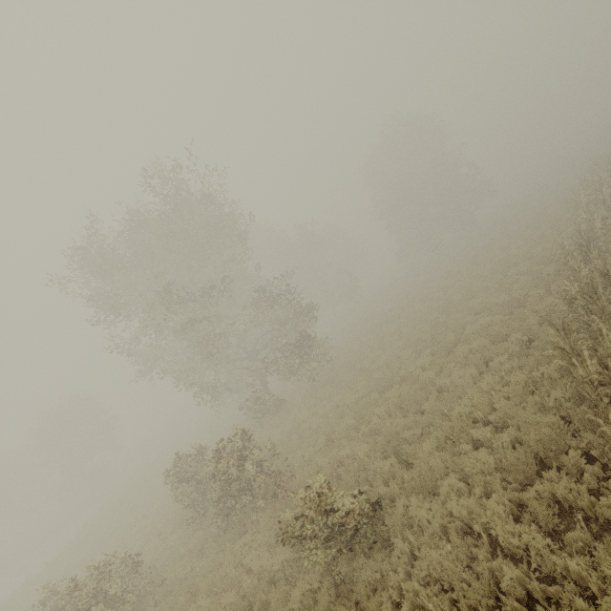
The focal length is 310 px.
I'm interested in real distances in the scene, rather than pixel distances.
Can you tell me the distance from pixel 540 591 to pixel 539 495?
173 cm

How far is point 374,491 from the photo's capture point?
8.21m

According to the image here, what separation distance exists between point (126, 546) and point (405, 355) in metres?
17.9

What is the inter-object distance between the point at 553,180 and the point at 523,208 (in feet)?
25.6

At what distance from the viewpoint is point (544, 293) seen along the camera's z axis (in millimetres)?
12516

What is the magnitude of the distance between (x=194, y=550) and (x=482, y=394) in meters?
11.2

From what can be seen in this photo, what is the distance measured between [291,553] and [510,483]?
5.55m

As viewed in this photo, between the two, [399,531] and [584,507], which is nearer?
[584,507]

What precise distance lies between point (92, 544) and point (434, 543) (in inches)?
843

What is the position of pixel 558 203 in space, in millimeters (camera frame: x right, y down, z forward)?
(20922, -8424, 25312)

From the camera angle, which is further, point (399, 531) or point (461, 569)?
point (399, 531)

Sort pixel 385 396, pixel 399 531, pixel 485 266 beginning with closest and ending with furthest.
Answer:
pixel 399 531, pixel 385 396, pixel 485 266

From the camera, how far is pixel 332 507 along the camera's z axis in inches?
273

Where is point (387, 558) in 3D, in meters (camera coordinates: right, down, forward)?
(1.72, 5.33, 6.45)

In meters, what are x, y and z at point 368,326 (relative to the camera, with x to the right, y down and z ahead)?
(5.43, 1.75, 26.11)

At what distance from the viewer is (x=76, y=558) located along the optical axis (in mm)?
17953

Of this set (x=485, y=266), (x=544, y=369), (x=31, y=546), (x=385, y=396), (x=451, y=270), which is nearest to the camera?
(x=544, y=369)

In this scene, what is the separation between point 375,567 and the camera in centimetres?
621

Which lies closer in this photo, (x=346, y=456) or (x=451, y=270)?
(x=346, y=456)
